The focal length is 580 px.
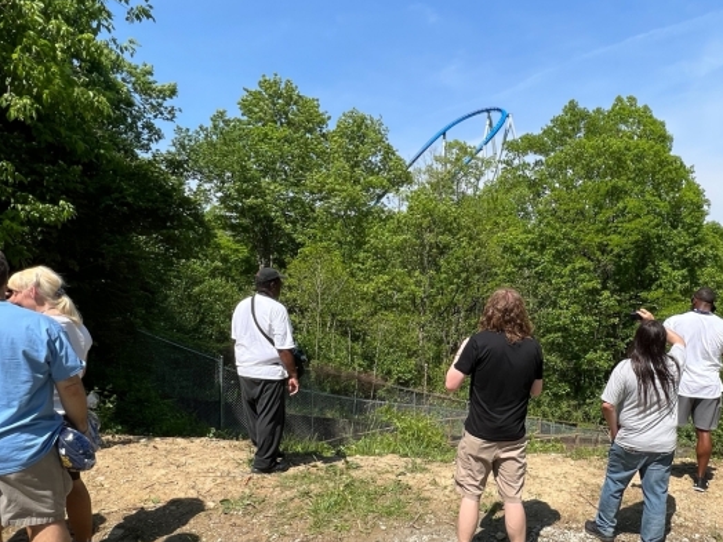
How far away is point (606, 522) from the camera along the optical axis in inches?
158

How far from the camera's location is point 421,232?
62.2 feet

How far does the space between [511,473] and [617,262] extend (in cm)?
1804

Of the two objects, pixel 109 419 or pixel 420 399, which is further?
pixel 420 399

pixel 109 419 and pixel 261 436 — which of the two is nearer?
pixel 261 436

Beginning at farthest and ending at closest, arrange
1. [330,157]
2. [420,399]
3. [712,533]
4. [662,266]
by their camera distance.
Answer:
[330,157]
[662,266]
[420,399]
[712,533]

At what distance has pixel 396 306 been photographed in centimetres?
1900

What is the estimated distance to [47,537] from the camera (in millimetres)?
3127

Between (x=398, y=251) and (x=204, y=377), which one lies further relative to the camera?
(x=398, y=251)

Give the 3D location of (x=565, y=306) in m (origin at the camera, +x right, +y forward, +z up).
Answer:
(7.27, 19.53, -1.29)

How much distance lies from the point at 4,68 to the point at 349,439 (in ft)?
23.0

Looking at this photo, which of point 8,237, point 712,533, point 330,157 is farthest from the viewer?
point 330,157

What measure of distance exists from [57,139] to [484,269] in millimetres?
11891

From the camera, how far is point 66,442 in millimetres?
3452

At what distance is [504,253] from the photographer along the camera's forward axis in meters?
21.0

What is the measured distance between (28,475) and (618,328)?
19775 millimetres

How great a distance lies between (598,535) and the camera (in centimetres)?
409

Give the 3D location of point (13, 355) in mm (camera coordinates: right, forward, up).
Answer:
(-1548, 3042, -415)

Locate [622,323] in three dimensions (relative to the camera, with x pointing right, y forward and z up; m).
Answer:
(9.64, 19.83, -1.93)

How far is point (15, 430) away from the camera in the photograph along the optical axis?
3.03 m

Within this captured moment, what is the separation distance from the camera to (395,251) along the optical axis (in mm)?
19416

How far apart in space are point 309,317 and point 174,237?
4.73 metres

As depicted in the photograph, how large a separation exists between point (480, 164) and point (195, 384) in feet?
53.1
